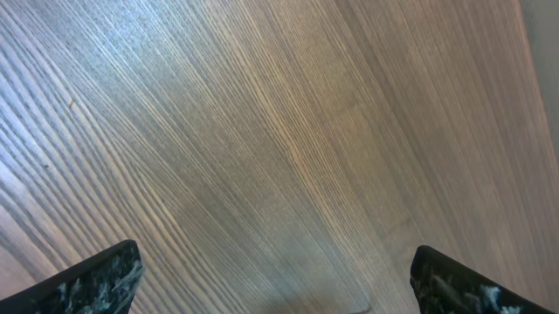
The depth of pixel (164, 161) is 0.250 m.
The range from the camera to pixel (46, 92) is 0.215 m.
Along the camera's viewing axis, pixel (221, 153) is 0.266 m out.
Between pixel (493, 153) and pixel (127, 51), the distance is 0.465 m.
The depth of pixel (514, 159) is 0.413 m.
